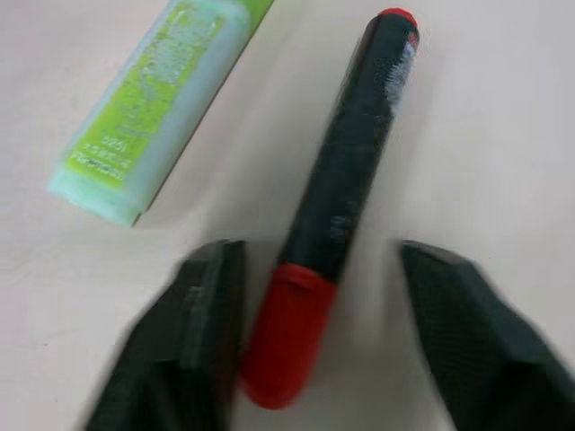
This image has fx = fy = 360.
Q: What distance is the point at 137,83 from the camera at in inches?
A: 3.6
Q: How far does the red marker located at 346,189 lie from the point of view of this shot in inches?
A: 3.6
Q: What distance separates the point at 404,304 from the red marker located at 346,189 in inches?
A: 1.4
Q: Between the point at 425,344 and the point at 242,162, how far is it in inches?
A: 2.7
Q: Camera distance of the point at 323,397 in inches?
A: 3.4
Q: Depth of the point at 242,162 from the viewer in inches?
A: 4.2
